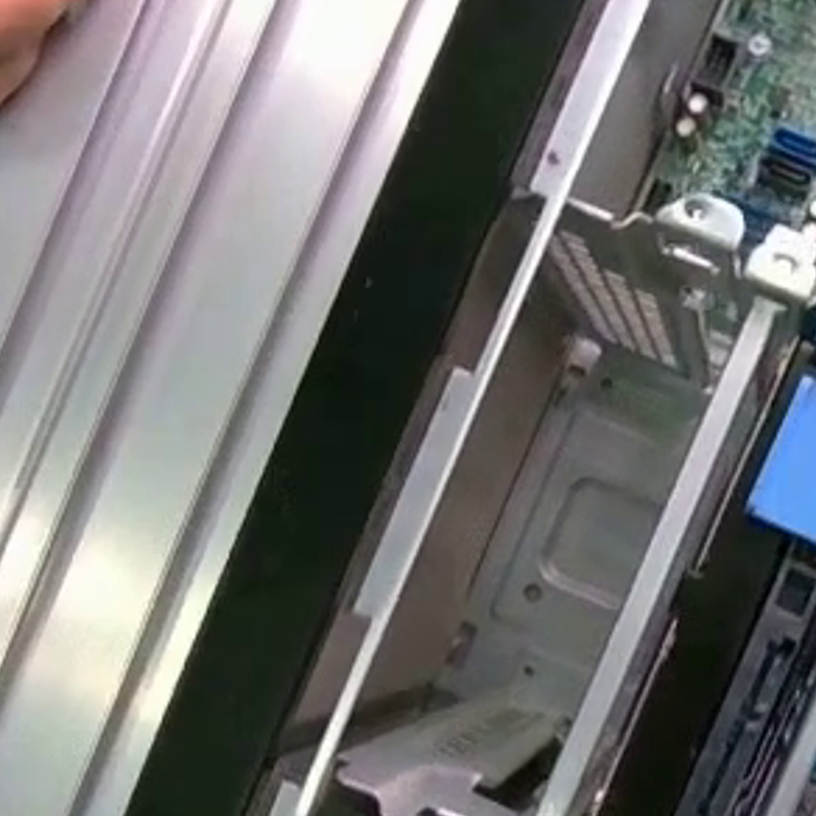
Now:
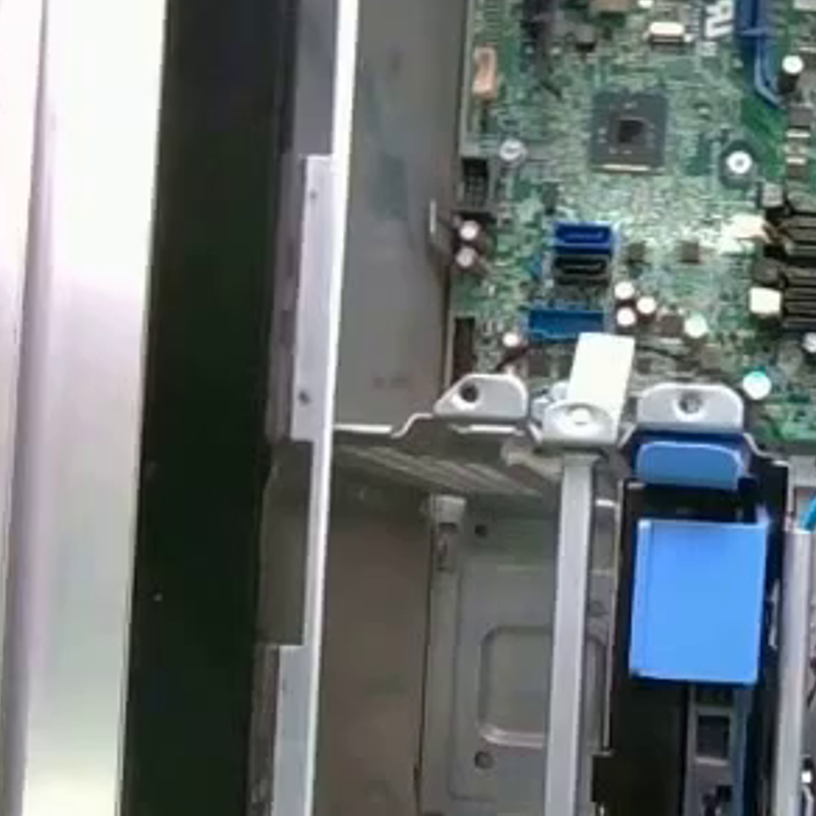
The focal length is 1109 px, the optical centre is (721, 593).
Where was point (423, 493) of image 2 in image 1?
[571, 326]
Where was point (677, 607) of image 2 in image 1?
[810, 462]
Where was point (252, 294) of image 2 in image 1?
[544, 49]
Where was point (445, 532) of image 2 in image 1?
[572, 374]
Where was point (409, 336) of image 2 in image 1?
[613, 178]
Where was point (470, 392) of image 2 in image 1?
[695, 210]
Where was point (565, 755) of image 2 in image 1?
[660, 562]
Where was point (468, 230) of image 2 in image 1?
[695, 103]
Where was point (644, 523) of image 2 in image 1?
[806, 380]
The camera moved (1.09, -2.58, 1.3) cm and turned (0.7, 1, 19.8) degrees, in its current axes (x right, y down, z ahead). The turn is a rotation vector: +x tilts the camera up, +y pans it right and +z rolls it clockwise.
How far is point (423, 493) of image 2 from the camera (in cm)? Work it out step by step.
Match in image 1: (571, 326)
Lens distortion: small
Corrected for the turn = (571, 326) rotated by (-0.7, -1, -19.8) degrees = (473, 409)
Disparity in y = 409 - 493 = -84 px
Pixels from centre = 409 - 593 = -184 px
Depth = (focal length · move down - pixels from centre · move ahead) / disparity = (1109 · (-2.58) - (-184) · 1.3) / (-84) = (-2861.22 - (-239.2)) / (-84) = -2622.02 / (-84) = 31.2 cm
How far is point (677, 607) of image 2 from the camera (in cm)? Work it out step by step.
Match in image 1: (810, 462)
Lens distortion: small
Corrected for the turn = (810, 462) rotated by (-0.7, -1, -19.8) degrees = (744, 457)
Disparity in y = 457 - 607 = -150 px
Pixels from centre = 457 - 593 = -136 px
Depth = (focal length · move down - pixels from centre · move ahead) / disparity = (1109 · (-2.58) - (-136) · 1.3) / (-150) = (-2861.22 - (-176.8)) / (-150) = -2684.42 / (-150) = 17.9 cm
